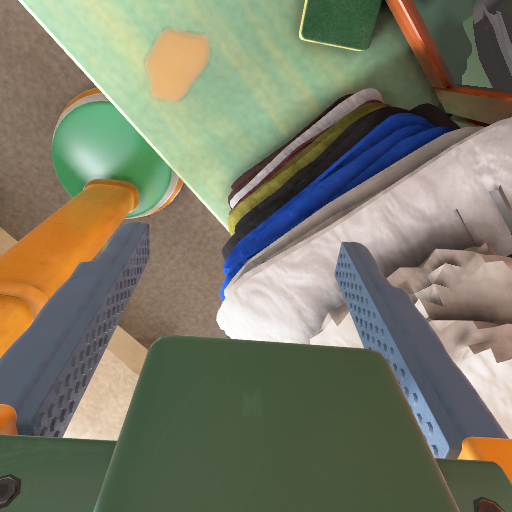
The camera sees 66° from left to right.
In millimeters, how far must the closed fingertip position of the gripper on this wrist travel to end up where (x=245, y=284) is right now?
154

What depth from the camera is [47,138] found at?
131.7 centimetres

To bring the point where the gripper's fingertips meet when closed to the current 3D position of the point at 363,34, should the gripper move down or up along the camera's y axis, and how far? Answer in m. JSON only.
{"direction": "up", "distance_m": 0.291}

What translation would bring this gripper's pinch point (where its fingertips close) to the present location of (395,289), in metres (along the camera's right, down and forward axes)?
(0.052, 0.014, -0.036)

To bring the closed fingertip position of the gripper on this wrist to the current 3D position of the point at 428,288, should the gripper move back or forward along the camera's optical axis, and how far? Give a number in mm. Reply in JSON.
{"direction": "forward", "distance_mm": 103}

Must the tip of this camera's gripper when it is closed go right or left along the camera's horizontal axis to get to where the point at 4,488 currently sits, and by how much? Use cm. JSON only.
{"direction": "left", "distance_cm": 2.8}

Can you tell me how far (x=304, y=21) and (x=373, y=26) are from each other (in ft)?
0.300

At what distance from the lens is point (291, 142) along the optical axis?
1.913 ft

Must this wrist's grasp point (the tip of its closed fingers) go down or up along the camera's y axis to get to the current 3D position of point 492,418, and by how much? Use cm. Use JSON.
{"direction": "down", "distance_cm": 3.8}

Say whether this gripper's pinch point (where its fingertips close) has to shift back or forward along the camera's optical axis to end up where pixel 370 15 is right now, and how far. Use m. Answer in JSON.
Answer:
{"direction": "forward", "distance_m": 0.339}

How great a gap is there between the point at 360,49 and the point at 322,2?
77 mm

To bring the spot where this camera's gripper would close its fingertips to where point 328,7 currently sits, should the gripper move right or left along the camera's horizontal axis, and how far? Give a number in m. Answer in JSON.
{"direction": "right", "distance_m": 0.098}

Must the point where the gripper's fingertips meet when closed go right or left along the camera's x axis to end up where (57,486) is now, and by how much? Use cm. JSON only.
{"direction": "left", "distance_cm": 2.2}

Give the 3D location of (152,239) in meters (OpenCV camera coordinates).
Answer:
(-0.396, -0.063, 1.492)

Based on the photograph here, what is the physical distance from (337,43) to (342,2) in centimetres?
4.6

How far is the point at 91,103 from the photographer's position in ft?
3.570

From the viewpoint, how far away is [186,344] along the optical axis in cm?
4.8

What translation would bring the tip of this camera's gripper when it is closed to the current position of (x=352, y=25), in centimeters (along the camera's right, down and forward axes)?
(13.1, -30.0, 34.4)

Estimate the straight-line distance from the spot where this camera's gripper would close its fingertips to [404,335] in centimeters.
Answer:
7.9

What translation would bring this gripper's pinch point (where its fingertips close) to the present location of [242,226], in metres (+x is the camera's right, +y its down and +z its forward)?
(-0.010, -0.030, 0.267)
